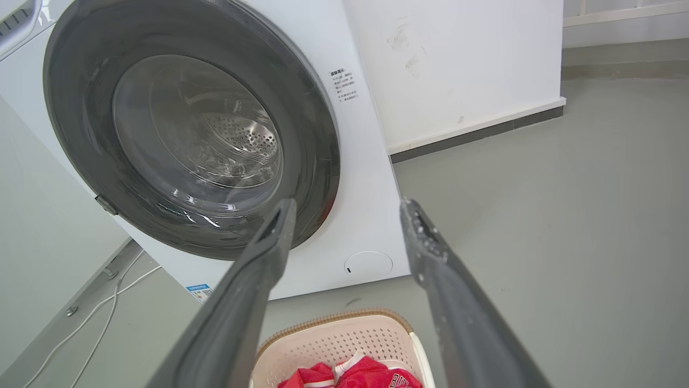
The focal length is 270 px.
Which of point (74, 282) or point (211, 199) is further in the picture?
point (74, 282)

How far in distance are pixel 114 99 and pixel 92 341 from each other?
37.70 inches

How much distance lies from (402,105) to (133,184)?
0.861m

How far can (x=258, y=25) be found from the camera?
329mm

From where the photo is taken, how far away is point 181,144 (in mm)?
520

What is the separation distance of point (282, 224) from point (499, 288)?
0.624 meters

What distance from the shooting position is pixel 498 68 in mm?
912

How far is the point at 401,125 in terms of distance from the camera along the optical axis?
41.73 inches

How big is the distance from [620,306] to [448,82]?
782mm

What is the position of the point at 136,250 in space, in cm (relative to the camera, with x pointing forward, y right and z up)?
(133.5, -103.5, -30.6)

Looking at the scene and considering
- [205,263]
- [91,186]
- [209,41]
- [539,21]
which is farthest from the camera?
[539,21]

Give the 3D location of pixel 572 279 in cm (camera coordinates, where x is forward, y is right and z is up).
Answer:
(52.9, 46.9, -18.1)

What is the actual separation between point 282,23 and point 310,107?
0.115 m

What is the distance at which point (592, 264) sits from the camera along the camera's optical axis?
536 millimetres

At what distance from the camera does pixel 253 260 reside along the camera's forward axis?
88mm

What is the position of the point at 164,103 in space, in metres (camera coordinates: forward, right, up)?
(0.464, -0.310, 0.151)

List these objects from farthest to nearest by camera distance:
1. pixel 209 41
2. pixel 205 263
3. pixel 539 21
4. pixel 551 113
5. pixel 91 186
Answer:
1. pixel 551 113
2. pixel 539 21
3. pixel 205 263
4. pixel 91 186
5. pixel 209 41

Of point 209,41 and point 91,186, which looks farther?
point 91,186

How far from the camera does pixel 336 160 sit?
41.2 cm

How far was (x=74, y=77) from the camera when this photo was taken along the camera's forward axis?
38.9cm

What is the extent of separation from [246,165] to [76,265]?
109.7cm

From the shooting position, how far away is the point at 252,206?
0.527 meters

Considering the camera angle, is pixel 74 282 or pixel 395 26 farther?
pixel 74 282
